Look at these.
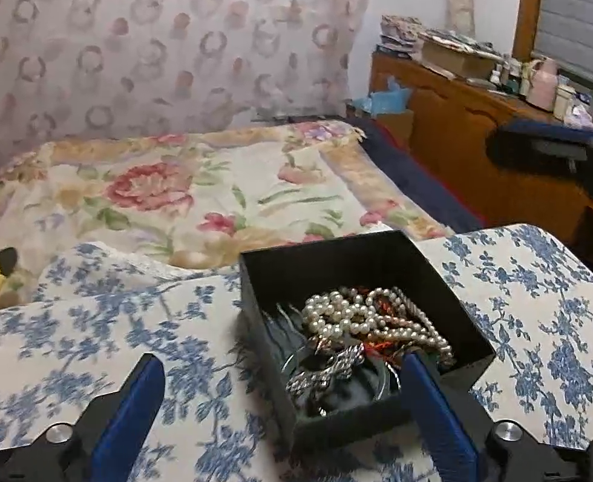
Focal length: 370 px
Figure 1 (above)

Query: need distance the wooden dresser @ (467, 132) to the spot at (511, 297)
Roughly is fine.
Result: 1464 mm
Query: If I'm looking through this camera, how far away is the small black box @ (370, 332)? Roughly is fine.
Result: 254 mm
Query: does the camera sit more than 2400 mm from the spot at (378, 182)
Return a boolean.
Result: false
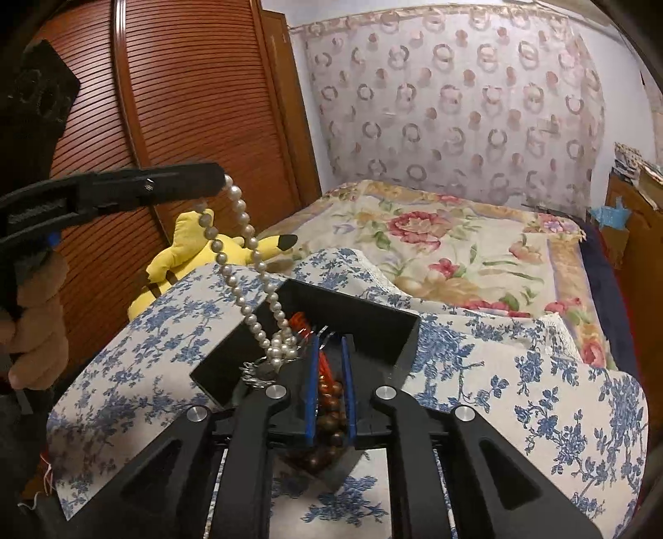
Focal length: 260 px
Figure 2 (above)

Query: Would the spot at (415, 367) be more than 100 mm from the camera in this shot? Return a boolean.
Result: true
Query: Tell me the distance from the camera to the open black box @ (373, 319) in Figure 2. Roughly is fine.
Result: 196 mm
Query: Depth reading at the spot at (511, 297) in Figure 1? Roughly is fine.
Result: 314 mm
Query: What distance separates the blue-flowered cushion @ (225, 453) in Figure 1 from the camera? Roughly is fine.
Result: 189 mm
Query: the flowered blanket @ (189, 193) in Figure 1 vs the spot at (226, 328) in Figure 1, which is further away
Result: the flowered blanket @ (189, 193) in Figure 1
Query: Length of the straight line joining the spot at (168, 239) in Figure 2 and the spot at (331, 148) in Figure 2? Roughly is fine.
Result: 1727 mm
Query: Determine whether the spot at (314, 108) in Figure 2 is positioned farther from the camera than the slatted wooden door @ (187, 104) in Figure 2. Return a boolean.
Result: true
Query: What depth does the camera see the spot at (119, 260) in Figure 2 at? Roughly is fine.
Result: 653 mm
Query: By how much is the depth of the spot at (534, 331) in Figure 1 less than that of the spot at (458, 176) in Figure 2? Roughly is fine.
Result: 1347 mm
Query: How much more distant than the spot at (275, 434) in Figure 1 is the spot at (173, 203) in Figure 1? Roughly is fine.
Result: 722 mm
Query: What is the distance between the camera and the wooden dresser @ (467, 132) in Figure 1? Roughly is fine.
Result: 1539 mm
